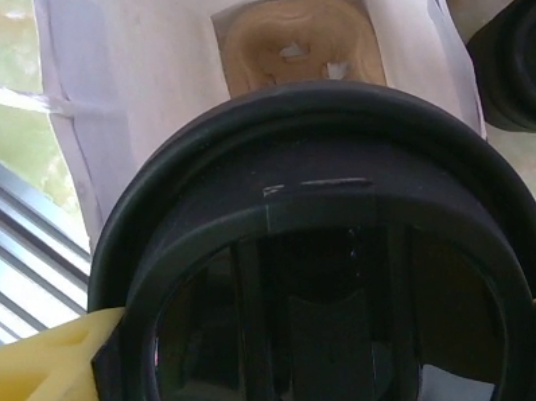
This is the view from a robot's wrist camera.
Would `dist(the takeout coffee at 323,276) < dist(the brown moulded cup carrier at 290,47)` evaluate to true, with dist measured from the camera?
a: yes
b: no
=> a
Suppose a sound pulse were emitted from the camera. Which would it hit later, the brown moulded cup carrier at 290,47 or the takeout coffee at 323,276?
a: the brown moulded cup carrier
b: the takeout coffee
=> a
